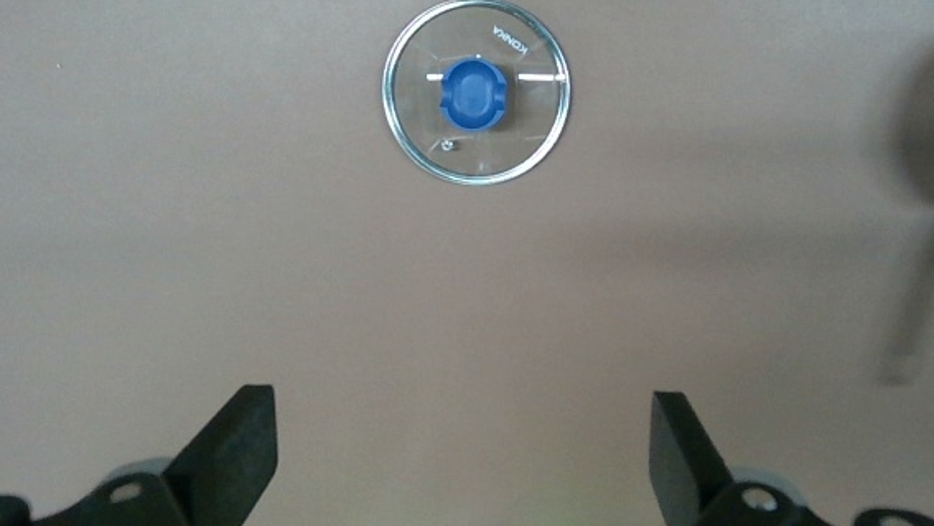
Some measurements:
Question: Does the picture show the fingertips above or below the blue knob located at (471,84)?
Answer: The fingertips appear below the blue knob located at (471,84) in the picture.

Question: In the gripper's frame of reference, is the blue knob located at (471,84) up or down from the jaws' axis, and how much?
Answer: Shift 11.4 centimetres up.

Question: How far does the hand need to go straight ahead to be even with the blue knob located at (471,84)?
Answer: 37.6 centimetres in the pointing direction.

